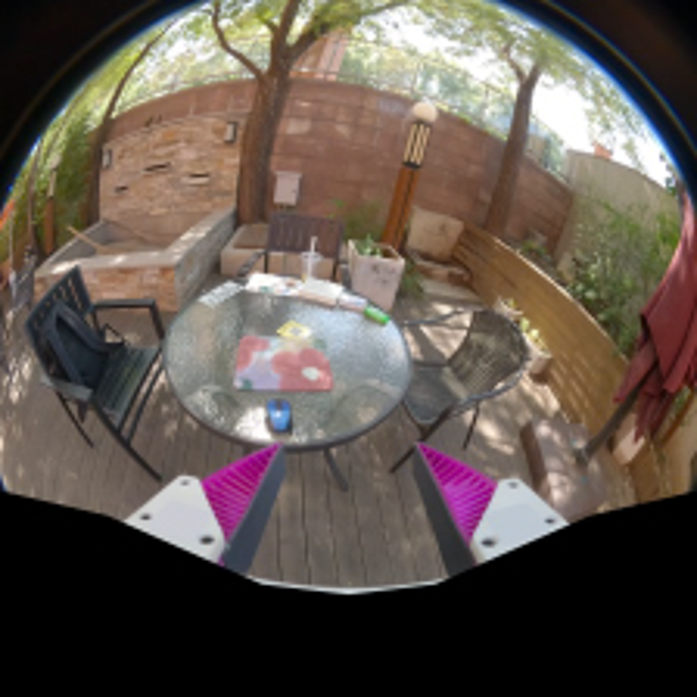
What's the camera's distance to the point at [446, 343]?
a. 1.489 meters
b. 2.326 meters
b

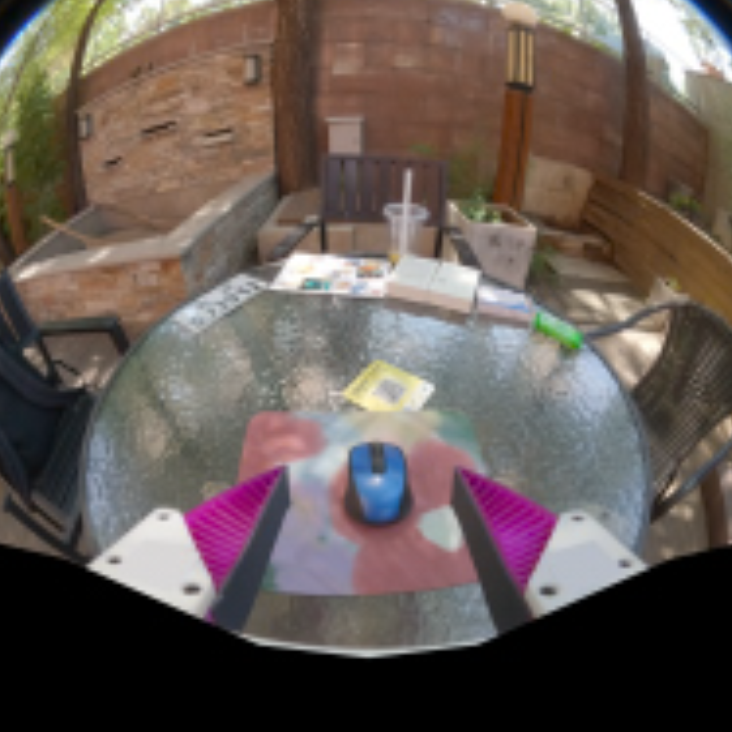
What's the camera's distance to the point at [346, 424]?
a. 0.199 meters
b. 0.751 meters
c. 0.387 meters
c

